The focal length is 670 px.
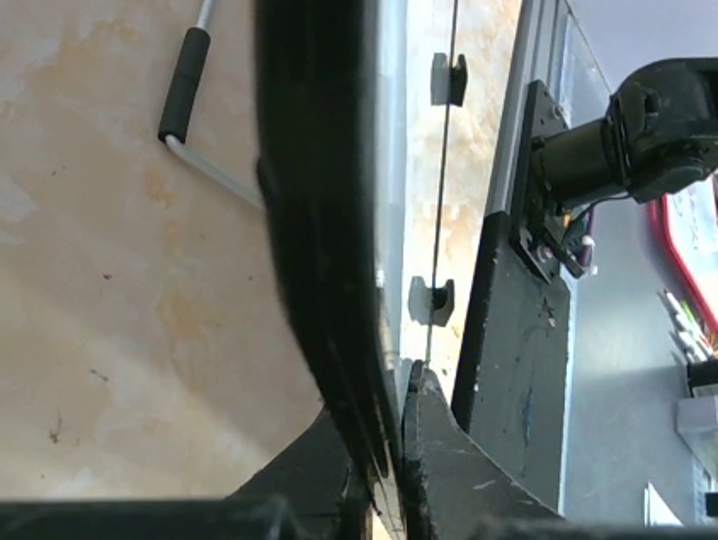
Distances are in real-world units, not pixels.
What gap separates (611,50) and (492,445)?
583mm

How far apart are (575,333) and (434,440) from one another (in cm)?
47.2

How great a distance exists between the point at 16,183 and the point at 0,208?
10mm

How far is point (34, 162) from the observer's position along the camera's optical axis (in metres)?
0.210

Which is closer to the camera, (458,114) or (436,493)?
(436,493)

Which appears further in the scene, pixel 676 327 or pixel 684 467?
pixel 676 327

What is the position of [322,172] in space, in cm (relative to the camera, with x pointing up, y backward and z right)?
(0.7, -5.0, -0.3)

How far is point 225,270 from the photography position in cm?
26.1

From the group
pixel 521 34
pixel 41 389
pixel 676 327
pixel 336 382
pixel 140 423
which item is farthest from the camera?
pixel 676 327

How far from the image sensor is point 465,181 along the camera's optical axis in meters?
0.452

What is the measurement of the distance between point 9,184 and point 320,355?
176 millimetres

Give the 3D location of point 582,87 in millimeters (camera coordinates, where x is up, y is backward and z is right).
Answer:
(198, -723, 244)

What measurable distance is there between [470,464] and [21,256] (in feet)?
0.531

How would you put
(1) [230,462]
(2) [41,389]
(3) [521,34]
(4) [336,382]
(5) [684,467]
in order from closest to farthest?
(4) [336,382]
(2) [41,389]
(1) [230,462]
(3) [521,34]
(5) [684,467]

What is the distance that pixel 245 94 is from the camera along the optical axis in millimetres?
293

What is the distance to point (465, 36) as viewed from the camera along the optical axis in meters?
0.505

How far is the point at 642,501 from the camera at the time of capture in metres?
0.577

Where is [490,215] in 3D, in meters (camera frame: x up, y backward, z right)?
(0.039, -0.473, 0.094)

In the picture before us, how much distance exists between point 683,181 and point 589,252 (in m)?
0.122

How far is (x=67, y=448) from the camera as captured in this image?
19.6 centimetres

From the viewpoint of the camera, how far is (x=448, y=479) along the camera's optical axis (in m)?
0.083

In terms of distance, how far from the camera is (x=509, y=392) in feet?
1.390

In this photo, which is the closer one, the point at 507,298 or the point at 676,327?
the point at 507,298
